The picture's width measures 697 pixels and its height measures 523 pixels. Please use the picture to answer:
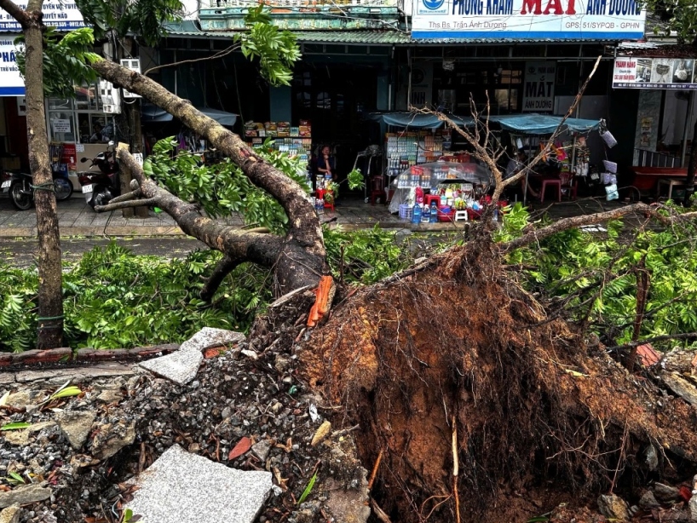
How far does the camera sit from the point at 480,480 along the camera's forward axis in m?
4.11

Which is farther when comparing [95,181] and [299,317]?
[95,181]

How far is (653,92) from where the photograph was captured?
17.8 m

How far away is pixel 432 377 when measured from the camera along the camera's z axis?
4081 mm

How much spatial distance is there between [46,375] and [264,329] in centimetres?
164

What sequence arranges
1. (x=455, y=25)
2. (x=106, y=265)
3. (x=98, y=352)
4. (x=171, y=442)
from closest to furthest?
1. (x=171, y=442)
2. (x=98, y=352)
3. (x=106, y=265)
4. (x=455, y=25)

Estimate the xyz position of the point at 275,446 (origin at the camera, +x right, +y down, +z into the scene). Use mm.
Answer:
(-377, 957, 3686)

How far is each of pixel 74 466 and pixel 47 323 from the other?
2407 mm

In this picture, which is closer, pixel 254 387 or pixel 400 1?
pixel 254 387

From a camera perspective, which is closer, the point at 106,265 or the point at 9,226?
the point at 106,265

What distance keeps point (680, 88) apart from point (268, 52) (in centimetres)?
1176

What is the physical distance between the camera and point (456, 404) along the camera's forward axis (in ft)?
13.4

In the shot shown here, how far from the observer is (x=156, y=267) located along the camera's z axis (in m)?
7.20

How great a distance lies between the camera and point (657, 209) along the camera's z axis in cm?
471

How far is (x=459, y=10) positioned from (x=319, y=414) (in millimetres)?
11832

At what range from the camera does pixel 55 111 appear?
15995mm

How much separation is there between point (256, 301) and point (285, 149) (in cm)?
984

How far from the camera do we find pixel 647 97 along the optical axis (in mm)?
17916

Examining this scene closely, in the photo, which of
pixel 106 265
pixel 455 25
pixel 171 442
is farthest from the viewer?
pixel 455 25

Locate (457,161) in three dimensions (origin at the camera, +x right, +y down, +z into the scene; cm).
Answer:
(232, -214, 1532)

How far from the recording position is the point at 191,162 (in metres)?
6.75

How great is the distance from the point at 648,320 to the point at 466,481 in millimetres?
3193

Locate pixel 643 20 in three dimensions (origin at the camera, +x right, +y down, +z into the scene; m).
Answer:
(5.73, -4.68, 13.95)
